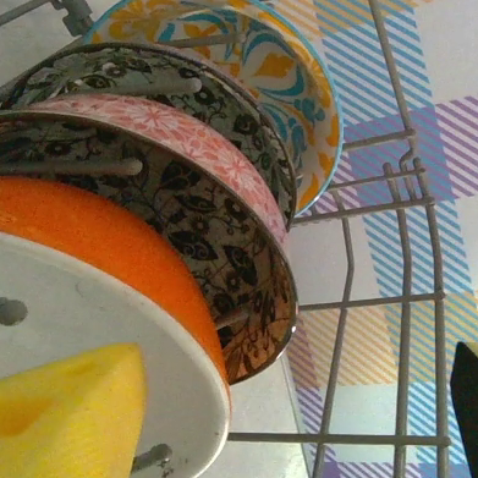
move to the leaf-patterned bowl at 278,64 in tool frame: 1 centimetre left; 3 centimetres up; 14 centimetres forward
